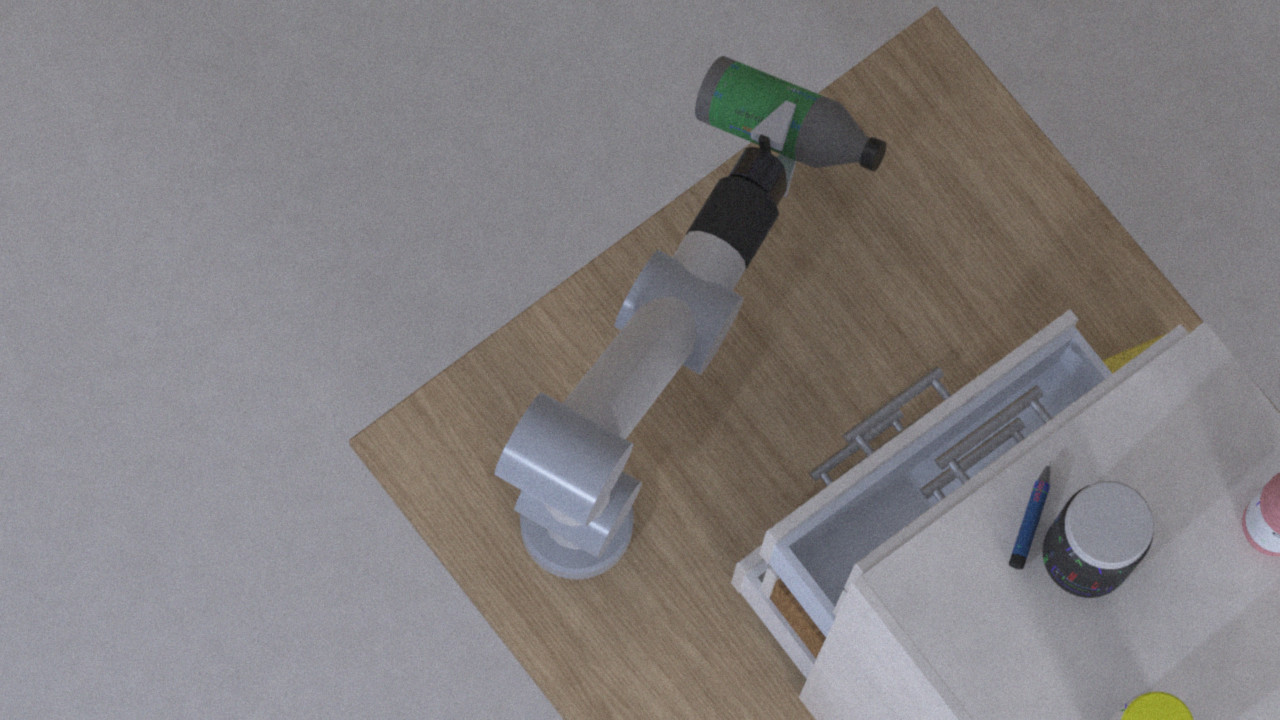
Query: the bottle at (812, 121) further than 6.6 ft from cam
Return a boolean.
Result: true
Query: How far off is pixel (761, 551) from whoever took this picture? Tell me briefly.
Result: The camera sees pixel (761, 551) at a depth of 10.1 ft.
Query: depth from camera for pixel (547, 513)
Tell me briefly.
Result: In this image, the depth of pixel (547, 513) is roughly 10.5 ft.
